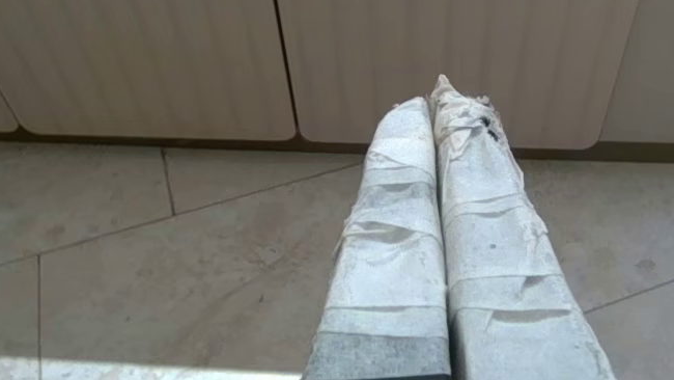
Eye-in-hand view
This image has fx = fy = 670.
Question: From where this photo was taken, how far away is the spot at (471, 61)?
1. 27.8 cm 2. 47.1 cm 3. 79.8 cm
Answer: 3

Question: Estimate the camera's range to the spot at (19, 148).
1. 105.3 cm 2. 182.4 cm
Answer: 1

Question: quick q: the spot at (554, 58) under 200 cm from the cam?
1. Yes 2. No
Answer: 1

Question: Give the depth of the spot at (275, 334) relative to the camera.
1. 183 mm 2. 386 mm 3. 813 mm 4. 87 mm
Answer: 3

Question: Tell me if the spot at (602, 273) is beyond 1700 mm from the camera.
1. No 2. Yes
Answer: 1

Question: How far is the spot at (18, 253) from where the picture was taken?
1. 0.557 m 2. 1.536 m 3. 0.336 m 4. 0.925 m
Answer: 4

